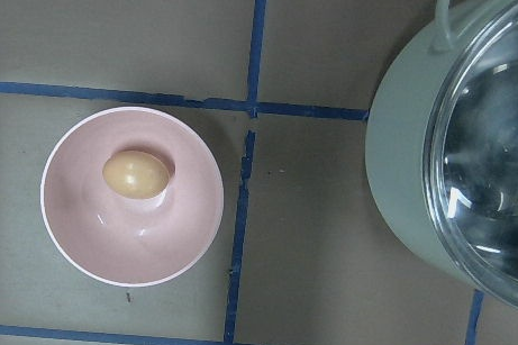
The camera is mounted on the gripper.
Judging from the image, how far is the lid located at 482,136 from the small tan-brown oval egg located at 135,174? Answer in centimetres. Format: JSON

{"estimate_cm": 29.9}

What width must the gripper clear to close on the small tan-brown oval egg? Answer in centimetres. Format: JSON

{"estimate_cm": 5.6}

